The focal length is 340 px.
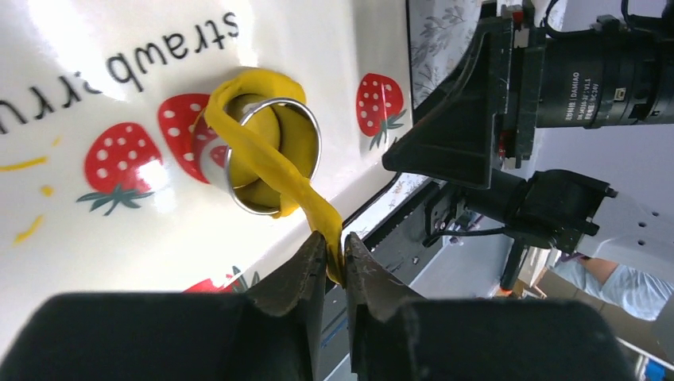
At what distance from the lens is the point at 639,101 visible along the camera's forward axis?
190mm

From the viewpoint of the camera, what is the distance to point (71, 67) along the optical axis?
0.428 ft

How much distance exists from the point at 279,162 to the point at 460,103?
12.5 cm

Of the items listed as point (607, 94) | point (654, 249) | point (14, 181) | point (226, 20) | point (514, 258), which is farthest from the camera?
point (514, 258)

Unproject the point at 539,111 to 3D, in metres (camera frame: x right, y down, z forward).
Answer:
(0.123, -0.051, 0.208)

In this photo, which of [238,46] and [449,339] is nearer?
[449,339]

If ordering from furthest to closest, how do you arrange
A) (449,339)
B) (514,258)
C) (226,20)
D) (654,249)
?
(514,258)
(654,249)
(226,20)
(449,339)

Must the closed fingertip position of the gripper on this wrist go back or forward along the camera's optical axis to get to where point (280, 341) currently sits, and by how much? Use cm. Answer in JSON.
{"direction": "back", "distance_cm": 10.0}

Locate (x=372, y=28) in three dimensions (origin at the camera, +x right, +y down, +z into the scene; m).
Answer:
(0.023, -0.114, 0.235)

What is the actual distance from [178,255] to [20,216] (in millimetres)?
73

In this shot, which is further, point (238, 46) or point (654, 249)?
point (654, 249)

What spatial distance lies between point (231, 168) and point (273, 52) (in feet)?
0.225

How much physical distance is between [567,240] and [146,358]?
1.380ft

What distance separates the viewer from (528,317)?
33 millimetres

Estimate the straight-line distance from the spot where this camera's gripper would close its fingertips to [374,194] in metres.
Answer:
0.152

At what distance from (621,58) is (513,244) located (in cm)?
70.9

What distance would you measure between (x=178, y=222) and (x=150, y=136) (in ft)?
0.165

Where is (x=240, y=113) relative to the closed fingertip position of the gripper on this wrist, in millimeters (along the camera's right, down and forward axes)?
(-46, -58, 19)

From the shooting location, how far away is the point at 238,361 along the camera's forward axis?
0.039 meters

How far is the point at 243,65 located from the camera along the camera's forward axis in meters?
0.179

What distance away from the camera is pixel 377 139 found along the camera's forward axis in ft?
0.945

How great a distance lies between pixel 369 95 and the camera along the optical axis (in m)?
0.260

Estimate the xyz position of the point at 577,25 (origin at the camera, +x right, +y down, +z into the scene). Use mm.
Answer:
(373, -263, 527)

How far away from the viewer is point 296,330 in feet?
0.204

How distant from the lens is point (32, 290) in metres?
0.148

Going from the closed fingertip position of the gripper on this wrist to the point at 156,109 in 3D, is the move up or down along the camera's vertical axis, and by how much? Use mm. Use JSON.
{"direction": "up", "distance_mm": 58}

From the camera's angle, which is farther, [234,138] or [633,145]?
[633,145]
